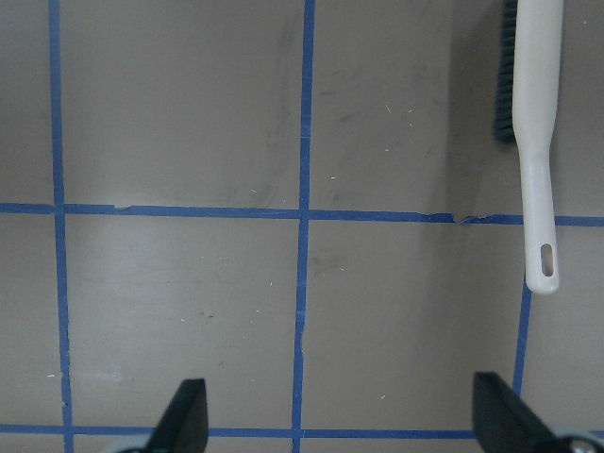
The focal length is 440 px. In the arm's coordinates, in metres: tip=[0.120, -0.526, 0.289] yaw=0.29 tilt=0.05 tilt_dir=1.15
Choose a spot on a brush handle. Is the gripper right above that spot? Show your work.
Brush handle: pixel (538, 44)
Where the gripper would land: (308, 266)
Offset right in the picture ~ 0.199 m
Offset up in the picture ~ 0.198 m
Picture right, in the arm's axes = (cos(yaw), sin(yaw)) = (cos(0.29), sin(0.29)) = (0.958, 0.286)
Picture up, in the arm's axes = (-sin(yaw), cos(yaw)) = (-0.286, 0.958)
Move = offset right * picture right + offset up * picture up = 0.199 * (0.958, 0.286) + 0.198 * (-0.286, 0.958) = (0.134, 0.247) m
New position = tip + move = (0.120, -0.526) + (0.134, 0.247) = (0.254, -0.279) m
Length of the move = sqrt(0.134**2 + 0.247**2) = 0.281 m
Lined up (within 0.02 m)? 0.281 >= 0.02, so no
